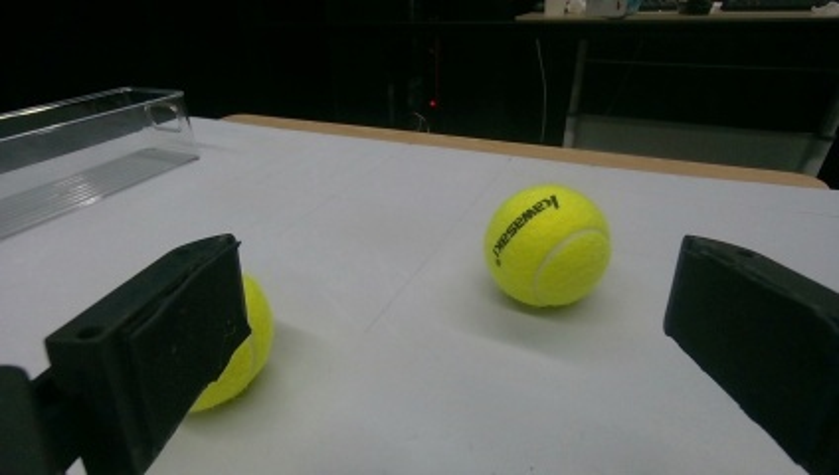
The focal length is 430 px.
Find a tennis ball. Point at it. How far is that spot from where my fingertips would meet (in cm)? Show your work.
Where the fingertips would meet: at (452, 262), depth ≈ 11.2 cm
Tennis ball: at (547, 238), depth ≈ 20.8 cm
Forward = object depth − fingertip depth = 20.8 − 11.2 = 9.6 cm
Right of the fingertips ≈ 5.3 cm
Down from the fingertips ≈ -0.6 cm
Straight-line distance = √(forward² + right² + down²) = √(9.6² + 5.3² + (-0.6)²) = 11.0 cm
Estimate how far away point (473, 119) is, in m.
1.813
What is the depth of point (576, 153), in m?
0.480
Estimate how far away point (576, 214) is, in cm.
21.2
